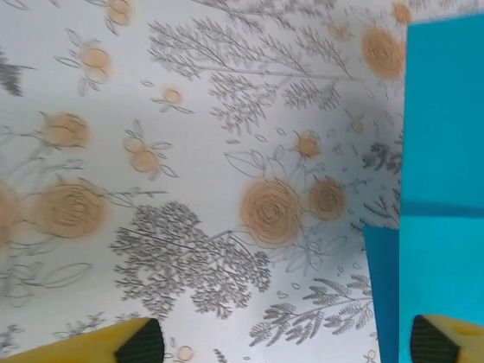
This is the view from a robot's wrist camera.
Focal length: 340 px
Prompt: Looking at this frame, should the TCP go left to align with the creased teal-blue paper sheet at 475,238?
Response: no

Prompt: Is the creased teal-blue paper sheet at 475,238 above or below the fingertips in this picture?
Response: above

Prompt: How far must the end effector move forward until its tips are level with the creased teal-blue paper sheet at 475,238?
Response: about 4.8 cm

